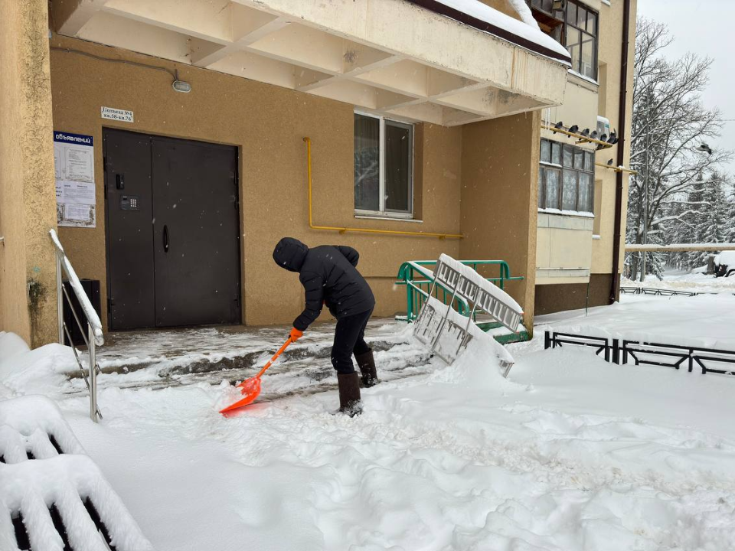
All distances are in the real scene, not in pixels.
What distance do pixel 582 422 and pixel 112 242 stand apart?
5199mm

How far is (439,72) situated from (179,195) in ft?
12.4

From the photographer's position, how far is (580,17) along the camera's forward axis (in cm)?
1034

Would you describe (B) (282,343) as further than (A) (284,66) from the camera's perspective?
No

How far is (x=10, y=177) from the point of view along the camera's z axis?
169 inches

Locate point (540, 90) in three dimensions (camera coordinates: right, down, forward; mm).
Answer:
(2373, -2530, 7082)

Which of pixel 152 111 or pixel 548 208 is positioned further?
pixel 548 208

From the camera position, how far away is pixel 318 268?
14.1 feet

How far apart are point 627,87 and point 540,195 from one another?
595cm

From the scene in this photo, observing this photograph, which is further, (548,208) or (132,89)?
(548,208)

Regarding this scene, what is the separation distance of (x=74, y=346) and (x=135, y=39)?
11.8ft

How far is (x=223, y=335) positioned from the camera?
19.7ft

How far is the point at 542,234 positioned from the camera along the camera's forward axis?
919 cm

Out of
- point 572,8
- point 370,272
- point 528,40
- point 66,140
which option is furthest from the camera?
point 572,8

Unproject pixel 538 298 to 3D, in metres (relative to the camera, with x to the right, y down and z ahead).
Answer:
(3.89, 0.51, 11.77)

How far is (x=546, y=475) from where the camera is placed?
327 cm

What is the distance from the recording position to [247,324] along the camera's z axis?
273 inches

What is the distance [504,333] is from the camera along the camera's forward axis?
7691 mm

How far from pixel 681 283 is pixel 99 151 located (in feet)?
72.3

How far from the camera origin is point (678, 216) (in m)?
31.0

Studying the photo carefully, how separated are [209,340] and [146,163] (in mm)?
2303

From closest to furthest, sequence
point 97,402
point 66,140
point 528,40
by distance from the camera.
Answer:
point 97,402, point 66,140, point 528,40

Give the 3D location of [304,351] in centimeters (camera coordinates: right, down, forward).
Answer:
(-66, 79, 539)
